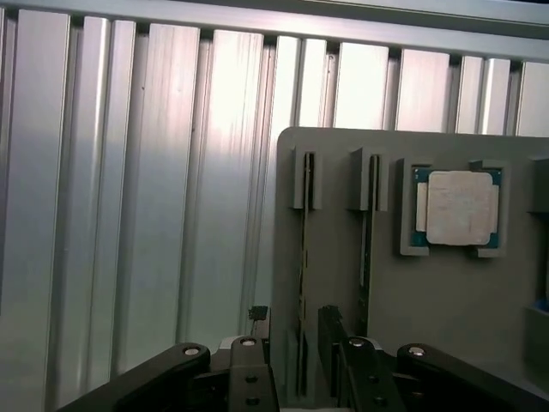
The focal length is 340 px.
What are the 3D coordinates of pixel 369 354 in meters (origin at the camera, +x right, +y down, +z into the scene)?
(0.028, 0.042, 0.099)

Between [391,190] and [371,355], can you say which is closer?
[371,355]

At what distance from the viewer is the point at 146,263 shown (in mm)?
211

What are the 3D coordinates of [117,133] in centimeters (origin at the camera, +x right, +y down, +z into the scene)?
(-9.7, -4.8, 20.9)

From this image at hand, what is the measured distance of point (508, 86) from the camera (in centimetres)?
21.9

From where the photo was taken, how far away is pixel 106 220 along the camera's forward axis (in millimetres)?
210

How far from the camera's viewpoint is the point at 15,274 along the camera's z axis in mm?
210

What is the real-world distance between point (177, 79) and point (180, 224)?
0.09 metres

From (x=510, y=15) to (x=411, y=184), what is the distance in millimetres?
133

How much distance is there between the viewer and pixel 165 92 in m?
0.21

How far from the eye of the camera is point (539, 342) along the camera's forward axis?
0.665 feet

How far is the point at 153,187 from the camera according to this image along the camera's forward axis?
210 millimetres

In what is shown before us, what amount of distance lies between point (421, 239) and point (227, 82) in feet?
0.50

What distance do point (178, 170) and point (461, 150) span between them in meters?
0.17

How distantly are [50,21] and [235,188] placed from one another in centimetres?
15.3

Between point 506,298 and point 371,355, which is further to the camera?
point 506,298

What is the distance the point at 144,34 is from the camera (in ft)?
0.69

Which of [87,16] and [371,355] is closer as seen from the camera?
[371,355]

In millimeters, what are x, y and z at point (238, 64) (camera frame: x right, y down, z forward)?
(-22, -91, 211)

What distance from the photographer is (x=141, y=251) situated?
211 mm

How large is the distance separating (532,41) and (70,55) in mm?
294
